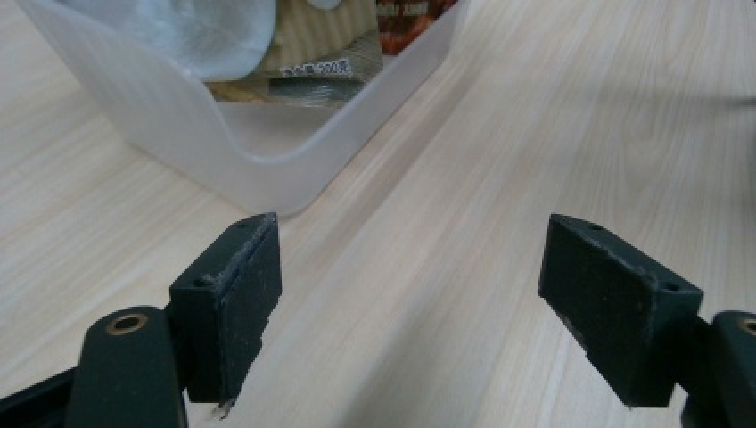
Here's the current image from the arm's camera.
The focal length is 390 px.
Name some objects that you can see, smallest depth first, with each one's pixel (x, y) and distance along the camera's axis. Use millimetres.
1. translucent plastic bin: [261, 157], 148 mm
2. beige snack bag: [320, 52], 195 mm

